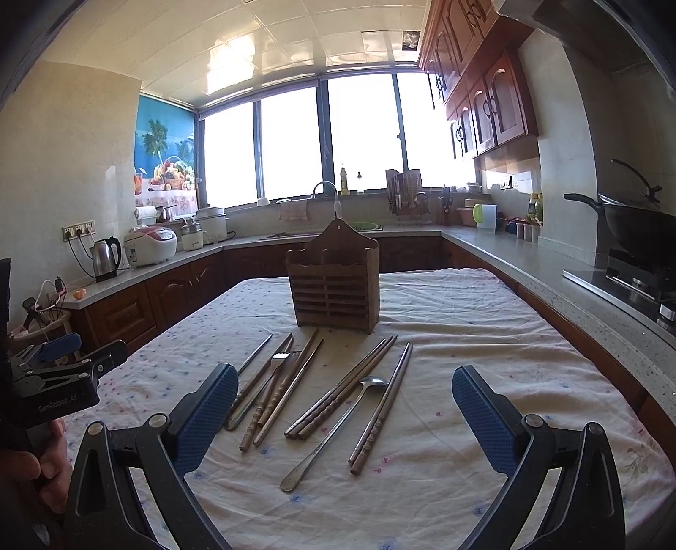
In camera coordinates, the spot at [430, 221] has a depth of 69.8 in.
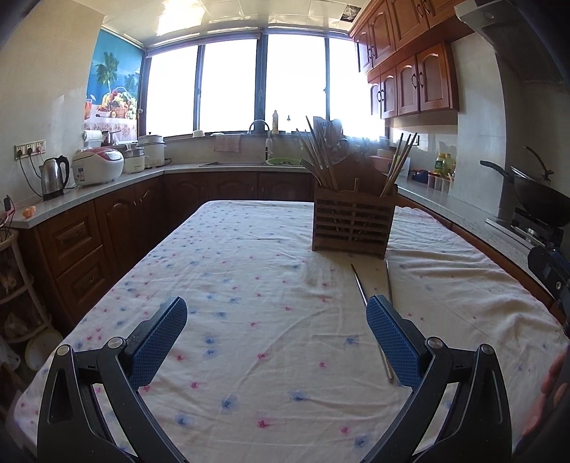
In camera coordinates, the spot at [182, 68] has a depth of 67.4 in.
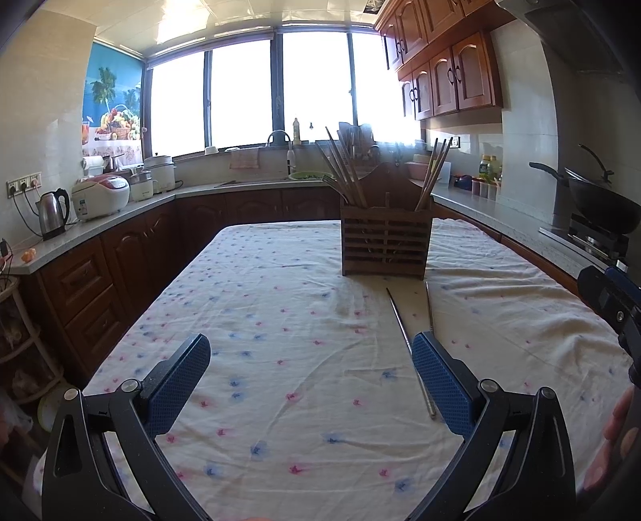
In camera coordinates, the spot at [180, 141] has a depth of 74.9 in.
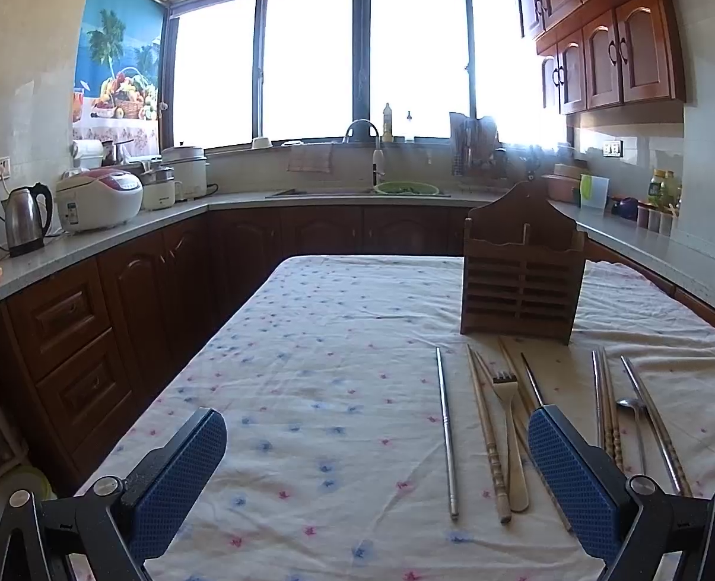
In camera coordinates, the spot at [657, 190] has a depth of 41.1 in.
